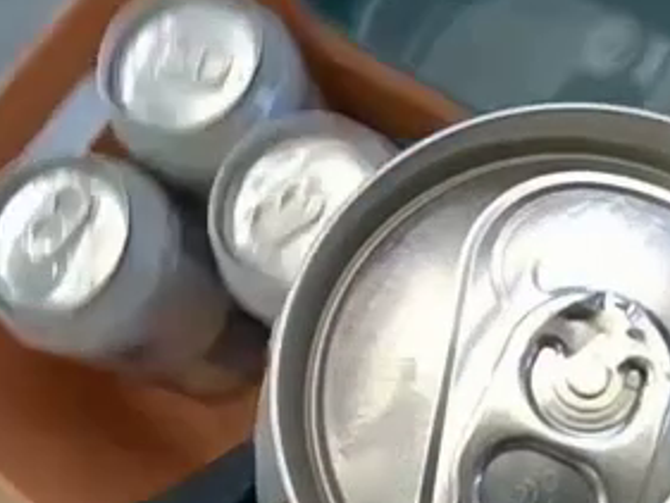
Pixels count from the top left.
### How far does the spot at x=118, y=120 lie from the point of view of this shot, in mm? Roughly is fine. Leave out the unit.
263

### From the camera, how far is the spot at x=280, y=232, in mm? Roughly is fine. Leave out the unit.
233

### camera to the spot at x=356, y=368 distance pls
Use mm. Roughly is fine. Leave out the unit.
68

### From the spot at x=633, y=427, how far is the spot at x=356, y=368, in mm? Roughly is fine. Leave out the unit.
24

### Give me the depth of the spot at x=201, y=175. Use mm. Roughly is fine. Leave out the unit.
257

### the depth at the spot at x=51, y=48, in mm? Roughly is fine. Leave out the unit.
284

